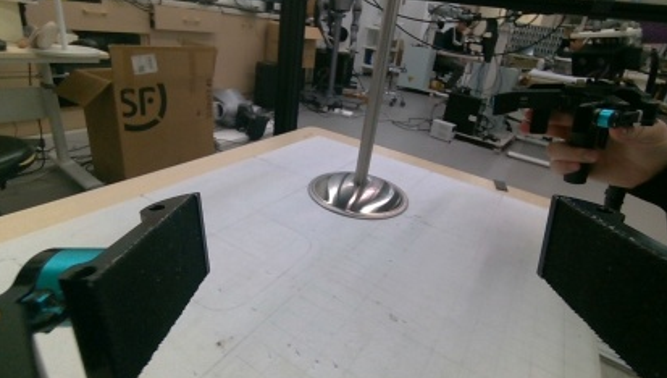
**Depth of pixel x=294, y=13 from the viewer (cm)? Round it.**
That's 134 cm.

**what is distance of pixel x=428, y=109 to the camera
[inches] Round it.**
176 in or so.

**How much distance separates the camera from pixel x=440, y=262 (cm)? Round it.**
40 cm or so.

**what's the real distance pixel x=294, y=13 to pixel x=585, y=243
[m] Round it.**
That's roughly 1.45 m.

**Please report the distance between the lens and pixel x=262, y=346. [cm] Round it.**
Pixel x=262, y=346 sits about 27 cm away.

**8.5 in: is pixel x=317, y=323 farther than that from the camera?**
Yep

